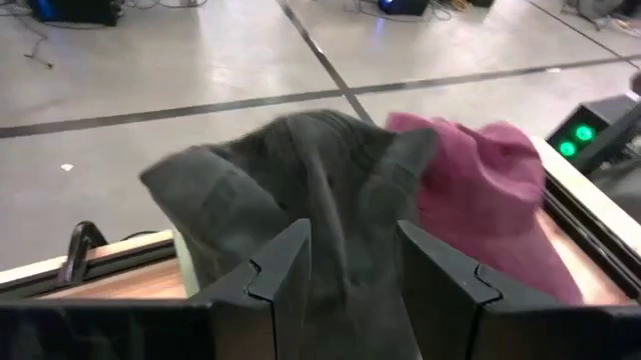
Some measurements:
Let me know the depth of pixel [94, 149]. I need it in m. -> Around 1.521 m.
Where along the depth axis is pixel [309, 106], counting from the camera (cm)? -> Approximately 201.7 cm.
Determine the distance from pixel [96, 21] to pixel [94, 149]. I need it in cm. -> I'd say 120.2 cm.
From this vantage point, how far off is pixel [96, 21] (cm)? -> I'd say 215.1 cm.
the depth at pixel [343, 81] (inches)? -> 88.6 in from the camera.
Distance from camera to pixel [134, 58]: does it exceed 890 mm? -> yep
